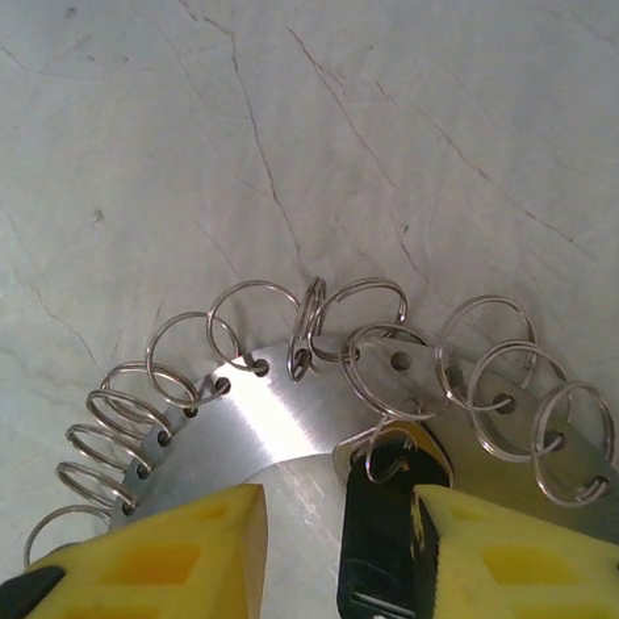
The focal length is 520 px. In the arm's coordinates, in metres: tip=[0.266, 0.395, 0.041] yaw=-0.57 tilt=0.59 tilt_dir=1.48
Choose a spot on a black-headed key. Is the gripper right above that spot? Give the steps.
Black-headed key: pixel (376, 546)
Where the gripper would land: (366, 482)
Offset right in the picture ~ 0.002 m
Offset up in the picture ~ -0.013 m
Picture right, in the arm's axes = (cos(yaw), sin(yaw)) = (cos(-0.57), sin(-0.57)) = (0.842, -0.540)
Picture up, in the arm's axes = (-sin(yaw), cos(yaw)) = (0.540, 0.842)
Move = offset right * picture right + offset up * picture up = 0.002 * (0.842, -0.540) + (-0.013) * (0.540, 0.842) = (-0.005, -0.012) m
Goal = tip + move = (0.266, 0.395) + (-0.005, -0.012) = (0.261, 0.383) m
Length of the move = sqrt((-0.005)**2 + (-0.012)**2) = 0.013 m
Lined up (within 0.02 m)? 0.013 < 0.02, so yes
